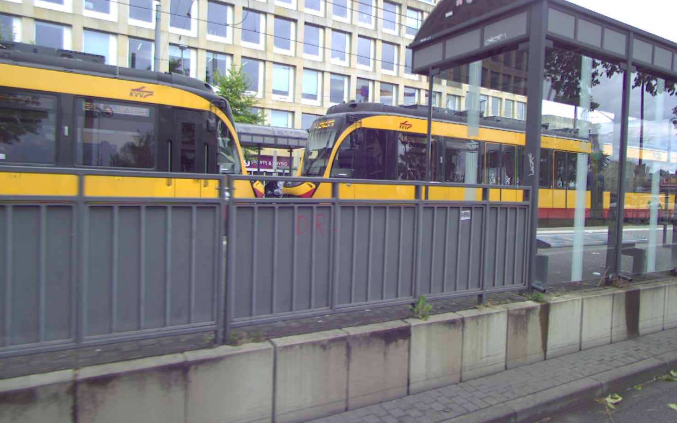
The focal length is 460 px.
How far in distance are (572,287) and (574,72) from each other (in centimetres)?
196

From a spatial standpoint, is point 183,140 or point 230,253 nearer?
point 230,253

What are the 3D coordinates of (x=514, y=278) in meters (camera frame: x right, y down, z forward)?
(1.50, 0.54, 3.85)

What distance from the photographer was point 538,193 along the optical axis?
16116 mm

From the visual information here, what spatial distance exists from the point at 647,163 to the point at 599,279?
1385mm

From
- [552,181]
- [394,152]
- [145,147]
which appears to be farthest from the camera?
[552,181]

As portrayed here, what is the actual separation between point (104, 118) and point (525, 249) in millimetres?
10764

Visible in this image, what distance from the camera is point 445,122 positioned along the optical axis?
13828 millimetres

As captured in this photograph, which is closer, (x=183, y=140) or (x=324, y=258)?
(x=324, y=258)

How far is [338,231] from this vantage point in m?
3.02

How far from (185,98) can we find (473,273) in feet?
27.4

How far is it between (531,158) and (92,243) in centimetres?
347

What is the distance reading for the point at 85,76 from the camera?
29.6ft

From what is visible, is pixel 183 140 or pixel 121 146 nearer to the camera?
pixel 121 146

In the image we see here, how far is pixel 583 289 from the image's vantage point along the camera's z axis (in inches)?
171

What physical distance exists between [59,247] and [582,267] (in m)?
5.37

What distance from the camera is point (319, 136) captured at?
42.8 ft

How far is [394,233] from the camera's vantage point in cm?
325

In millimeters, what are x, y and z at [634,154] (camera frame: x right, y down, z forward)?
(12651, -2341, 19192)

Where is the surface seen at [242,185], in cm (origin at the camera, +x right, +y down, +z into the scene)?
(-232, -60, 1112)

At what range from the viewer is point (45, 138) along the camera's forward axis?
10.8 meters

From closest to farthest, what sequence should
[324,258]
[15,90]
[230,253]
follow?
[230,253], [324,258], [15,90]

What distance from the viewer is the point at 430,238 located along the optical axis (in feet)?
11.4
